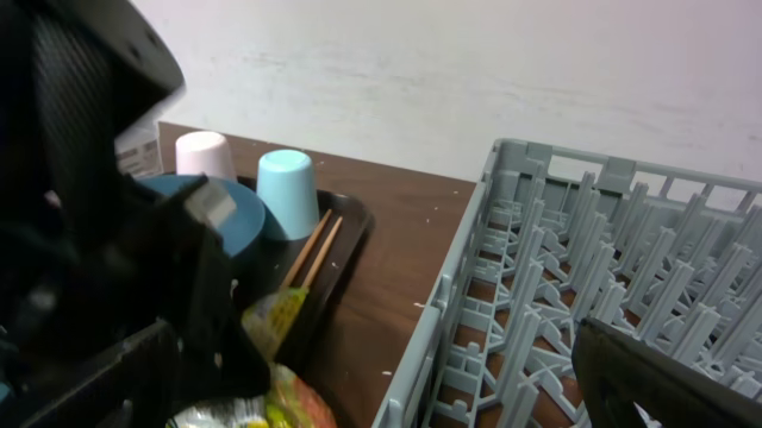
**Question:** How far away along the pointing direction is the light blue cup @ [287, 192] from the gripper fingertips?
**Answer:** The light blue cup @ [287, 192] is 12.1 in ahead.

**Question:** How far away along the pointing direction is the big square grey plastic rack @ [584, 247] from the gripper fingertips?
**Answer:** The big square grey plastic rack @ [584, 247] is 9.8 in ahead.

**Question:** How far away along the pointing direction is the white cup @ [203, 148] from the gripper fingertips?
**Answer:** The white cup @ [203, 148] is 14.1 in ahead.

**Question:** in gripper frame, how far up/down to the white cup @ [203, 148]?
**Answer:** The gripper's vertical error to the white cup @ [203, 148], expressed in its own frame, is 1.7 in down.

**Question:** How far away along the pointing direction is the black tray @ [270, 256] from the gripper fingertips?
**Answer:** The black tray @ [270, 256] is 10.9 in ahead.

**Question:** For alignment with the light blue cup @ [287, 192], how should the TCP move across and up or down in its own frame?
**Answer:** To center the light blue cup @ [287, 192] on the tool axis, the gripper moves 3.8 in to the left and 3.1 in down.

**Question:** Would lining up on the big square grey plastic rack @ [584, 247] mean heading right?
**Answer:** Yes

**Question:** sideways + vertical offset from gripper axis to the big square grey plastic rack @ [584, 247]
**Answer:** Aligning the claw with the big square grey plastic rack @ [584, 247] in the end effector's frame takes 7.7 in to the right and 4.4 in down.

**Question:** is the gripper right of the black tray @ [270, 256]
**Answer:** Yes

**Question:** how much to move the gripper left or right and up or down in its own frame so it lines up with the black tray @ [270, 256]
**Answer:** The in-plane displacement from the gripper axis to the black tray @ [270, 256] amounts to 4.5 in to the left and 5.5 in down.

